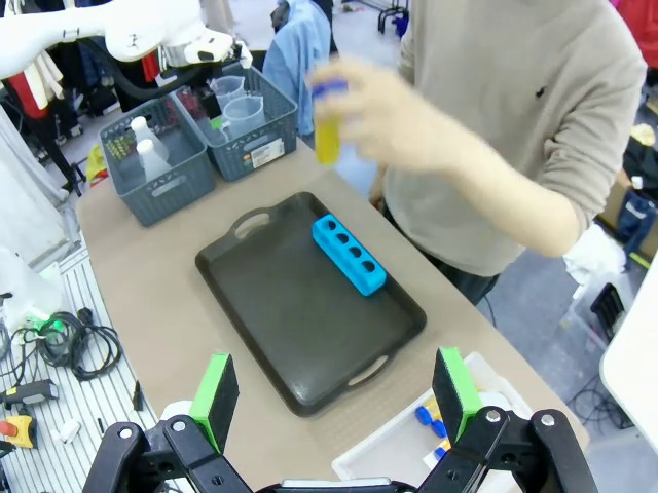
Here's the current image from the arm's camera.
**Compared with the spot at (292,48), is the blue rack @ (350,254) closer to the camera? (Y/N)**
Y

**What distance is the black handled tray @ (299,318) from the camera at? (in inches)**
26.4

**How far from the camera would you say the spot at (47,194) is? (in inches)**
74.2

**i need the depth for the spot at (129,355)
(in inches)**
25.1

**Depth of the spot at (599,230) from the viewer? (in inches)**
68.3

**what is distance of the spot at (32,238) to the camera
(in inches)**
65.2

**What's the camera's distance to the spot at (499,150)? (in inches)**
20.5

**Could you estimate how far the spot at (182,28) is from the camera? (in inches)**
21.0

